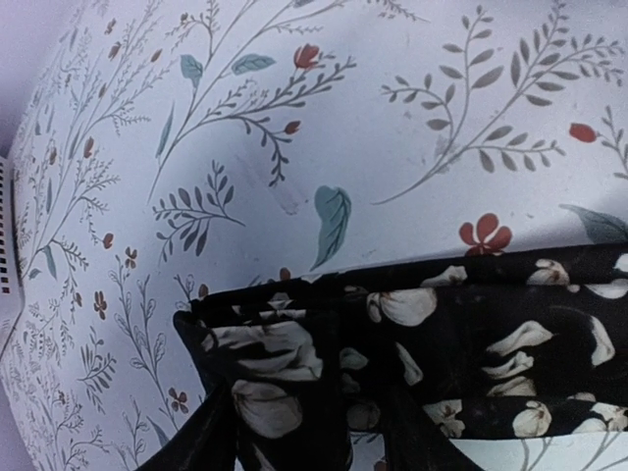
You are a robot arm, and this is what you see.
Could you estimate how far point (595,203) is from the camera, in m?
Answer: 0.074 m
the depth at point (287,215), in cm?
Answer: 11.7 cm
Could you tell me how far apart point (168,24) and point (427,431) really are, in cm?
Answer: 22.7 cm
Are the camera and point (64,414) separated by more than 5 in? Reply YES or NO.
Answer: YES
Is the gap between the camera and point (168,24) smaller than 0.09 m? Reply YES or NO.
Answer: NO
